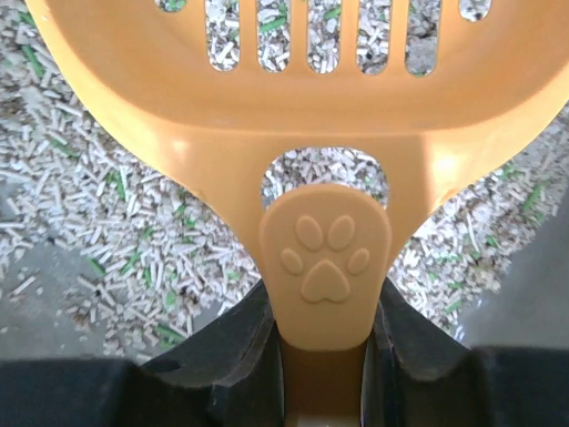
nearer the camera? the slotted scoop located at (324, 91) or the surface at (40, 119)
the slotted scoop located at (324, 91)
